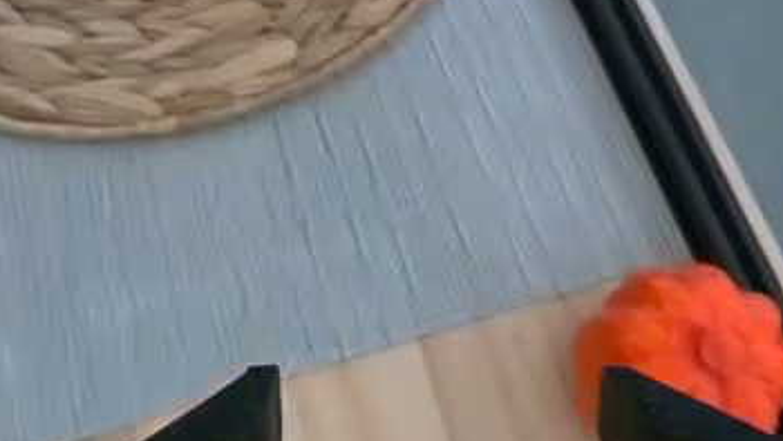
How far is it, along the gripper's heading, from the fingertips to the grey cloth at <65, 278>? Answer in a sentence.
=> Projected onto the approach axis, the distance from the fingertips to the grey cloth at <65, 278> comes to 19 cm.
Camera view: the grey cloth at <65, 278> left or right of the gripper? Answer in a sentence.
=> With respect to the fingers, the grey cloth at <65, 278> is located on the left.
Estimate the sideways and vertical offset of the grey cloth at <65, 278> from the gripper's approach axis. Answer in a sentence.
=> The alignment correction needed for the grey cloth at <65, 278> in the gripper's frame is 14 cm left and 6 cm down.
